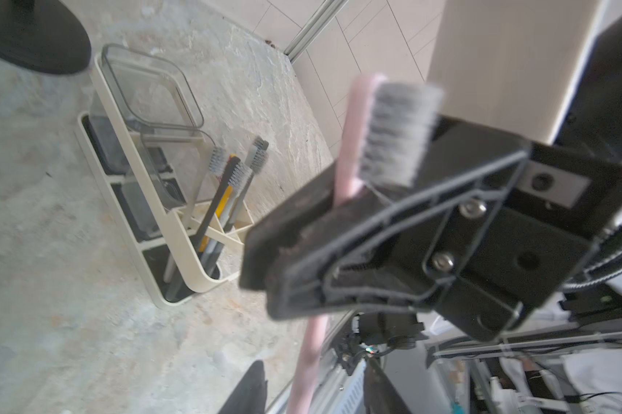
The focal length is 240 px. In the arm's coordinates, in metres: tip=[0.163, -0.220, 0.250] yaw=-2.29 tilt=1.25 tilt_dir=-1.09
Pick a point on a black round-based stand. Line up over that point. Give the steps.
Black round-based stand: at (32, 37)
Spot straight below the gripper: (125, 395)
Error right in the picture ≈ -0.205 m
Error up in the picture ≈ 0.294 m
Picture right, in the arm's axes = (cos(yaw), sin(yaw)) = (cos(-2.29), sin(-2.29)) = (-0.659, -0.752)
Picture up, in the arm's axes = (-sin(yaw), cos(yaw)) = (0.752, -0.659)
Move = error right × picture right + error up × picture up = -0.205 × (-0.659, -0.752) + 0.294 × (0.752, -0.659) = (0.356, -0.040) m
New position = tip + move = (0.163, -0.220) + (0.356, -0.040) = (0.519, -0.260) m
Distance to move = √(0.356² + (-0.040)²) = 0.358 m
Lined up to begin with (within 0.02 m)? 0.358 ≥ 0.02, so no
